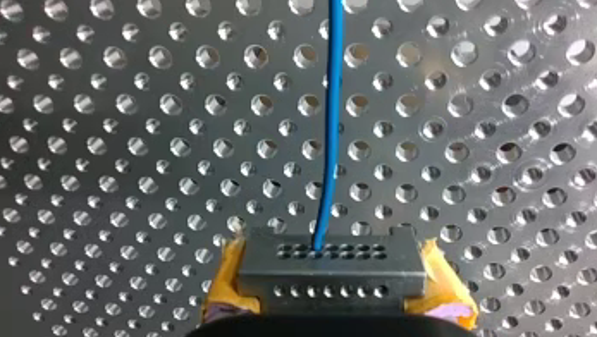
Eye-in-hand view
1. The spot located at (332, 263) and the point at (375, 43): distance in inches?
4.0
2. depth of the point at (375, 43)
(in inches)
7.7
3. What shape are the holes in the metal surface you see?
Round
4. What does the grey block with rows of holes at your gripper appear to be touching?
The blue cable
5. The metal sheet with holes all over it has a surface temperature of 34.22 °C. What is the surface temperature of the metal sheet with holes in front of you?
34.22 °C
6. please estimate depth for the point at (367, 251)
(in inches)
5.0
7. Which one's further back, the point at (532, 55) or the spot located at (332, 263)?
point at (532, 55)
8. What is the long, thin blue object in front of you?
A cable or wire
